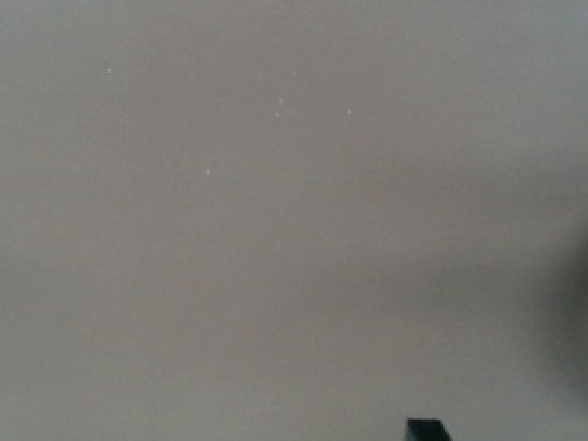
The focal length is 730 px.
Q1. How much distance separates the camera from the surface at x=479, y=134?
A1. 565 mm

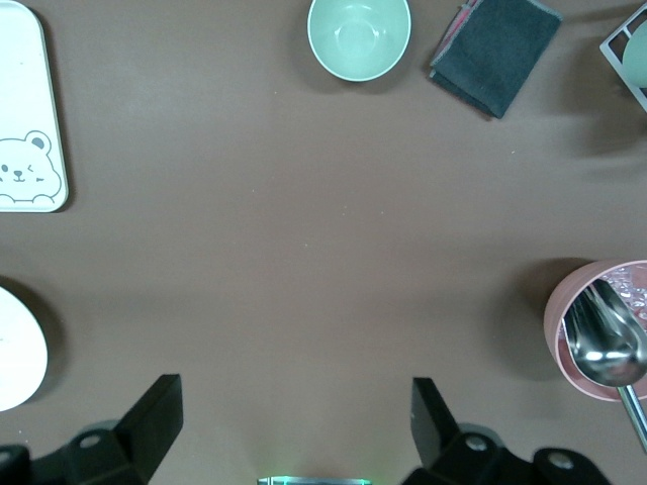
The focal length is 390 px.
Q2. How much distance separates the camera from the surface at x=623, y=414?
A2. 622 mm

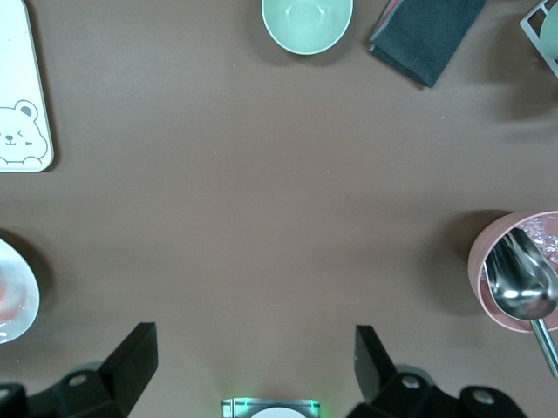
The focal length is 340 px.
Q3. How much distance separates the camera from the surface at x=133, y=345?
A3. 128 mm

